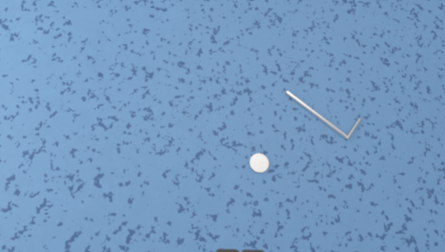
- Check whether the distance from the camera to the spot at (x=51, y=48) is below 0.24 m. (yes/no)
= no
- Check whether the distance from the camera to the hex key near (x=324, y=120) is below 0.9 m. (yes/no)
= yes
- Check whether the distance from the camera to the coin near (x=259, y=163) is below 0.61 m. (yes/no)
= yes
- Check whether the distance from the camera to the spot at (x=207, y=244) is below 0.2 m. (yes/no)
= no
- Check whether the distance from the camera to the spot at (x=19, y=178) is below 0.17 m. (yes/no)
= no
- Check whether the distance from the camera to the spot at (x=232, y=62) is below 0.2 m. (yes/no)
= no
